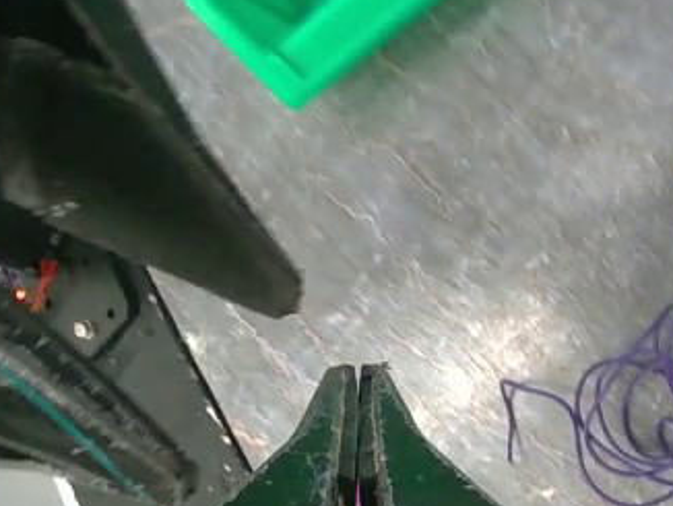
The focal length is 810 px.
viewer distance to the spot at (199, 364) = 17.0 inches
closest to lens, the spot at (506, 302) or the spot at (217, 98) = The spot at (506, 302)
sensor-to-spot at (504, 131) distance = 13.7 inches
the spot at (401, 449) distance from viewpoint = 4.1 inches
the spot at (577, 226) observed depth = 12.8 inches
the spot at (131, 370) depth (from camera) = 18.0 inches
